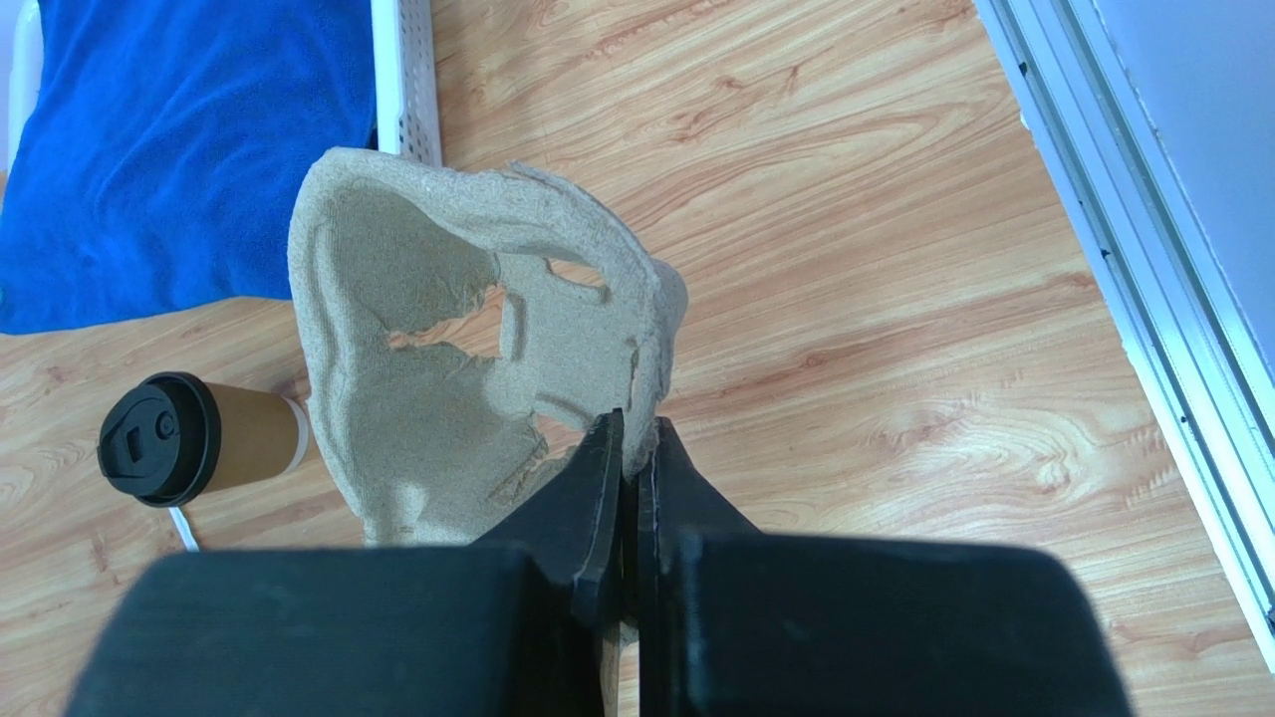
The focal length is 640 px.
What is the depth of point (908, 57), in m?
0.369
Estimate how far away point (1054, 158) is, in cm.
34.4
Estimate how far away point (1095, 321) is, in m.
0.326
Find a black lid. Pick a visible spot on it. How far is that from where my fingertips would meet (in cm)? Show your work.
Where the fingertips would meet: pixel (626, 430), depth ~ 14.9 cm
Black lid: pixel (161, 426), depth ~ 40.8 cm
Forward = object depth - fingertip depth = 40.8 - 14.9 = 25.9 cm
Right of the fingertips ~ -29.9 cm
Down from the fingertips ~ 2.8 cm
Total distance = sqrt(forward**2 + right**2 + down**2) = sqrt(25.9**2 + (-29.9)**2 + 2.8**2) = 39.7 cm
